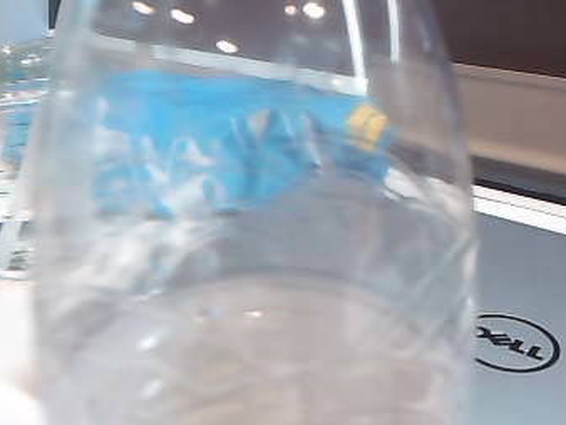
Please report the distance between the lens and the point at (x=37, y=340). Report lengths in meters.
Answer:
0.337
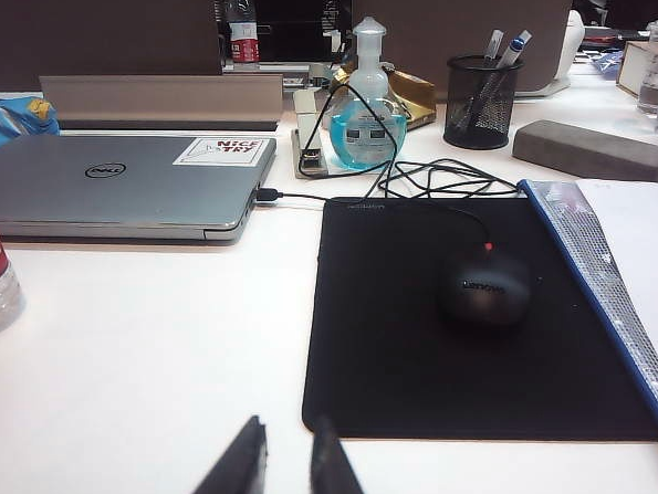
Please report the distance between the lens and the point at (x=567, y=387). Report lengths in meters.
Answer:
0.289
